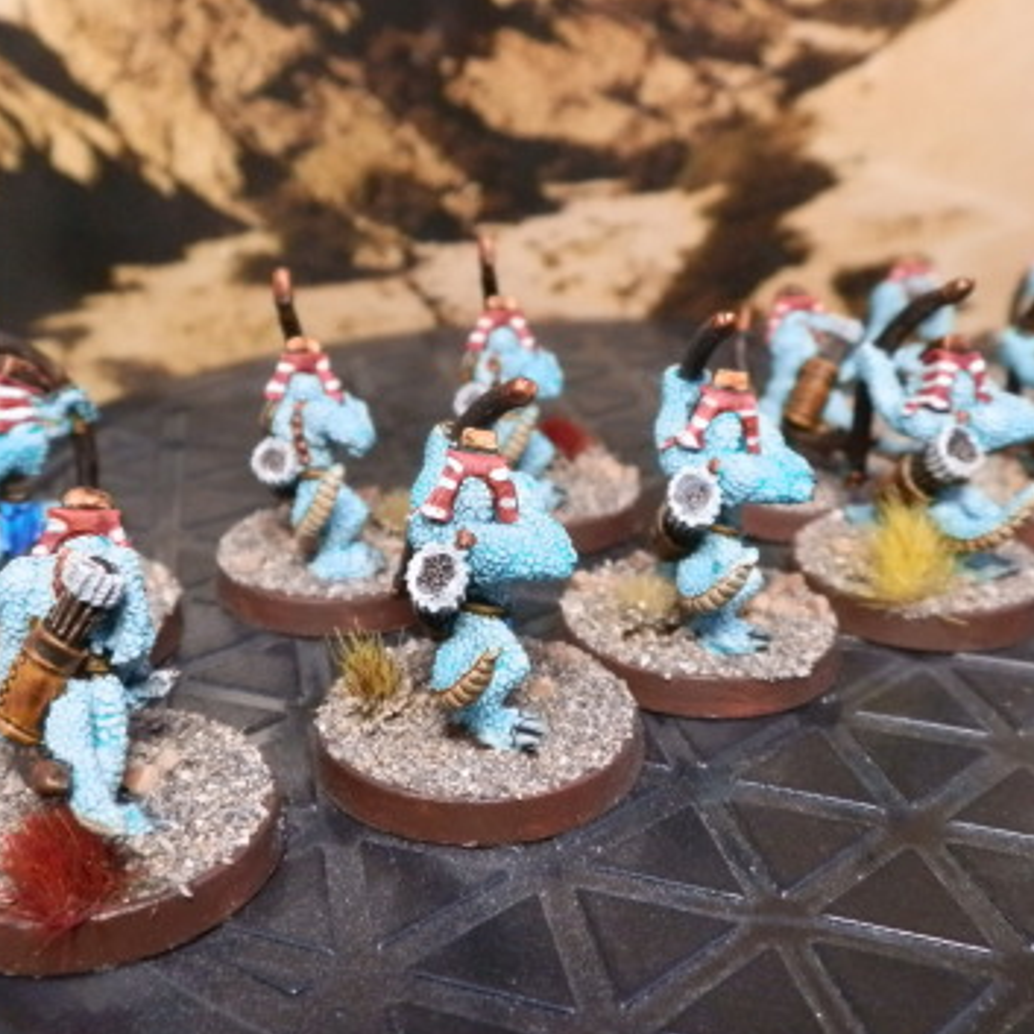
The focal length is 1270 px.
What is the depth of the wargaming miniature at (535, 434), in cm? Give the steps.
Opposite edges: (477, 254), (637, 511)
True size ≈ 3.3 cm
Apparent size = √((637 - 477)² + (511 - 254)²) = 303 px
Distance = focal length · true size / apparent size = 1270 · 3.3 / 303 = 13.8 cm
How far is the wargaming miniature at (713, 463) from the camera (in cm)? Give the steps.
Opposite edges: (718, 312), (718, 719)
True size ≈ 3.5 cm
Apparent size = 719 - 312 = 407 px
Distance = focal length · true size / apparent size = 1270 · 3.5 / 407 = 10.9 cm
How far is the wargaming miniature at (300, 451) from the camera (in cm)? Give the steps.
Opposite edges: (275, 268), (326, 635)
True size ≈ 3.5 cm
Apparent size = √((326 - 275)² + (635 - 268)²) = 371 px
Distance = focal length · true size / apparent size = 1270 · 3.5 / 371 = 12.0 cm
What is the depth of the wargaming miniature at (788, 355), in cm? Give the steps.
Opposite edges: (813, 296), (782, 544)
True size ≈ 2.8 cm
Apparent size = √((813 - 782)² + (544 - 296)²) = 250 px
Distance = focal length · true size / apparent size = 1270 · 2.8 / 250 = 14.2 cm
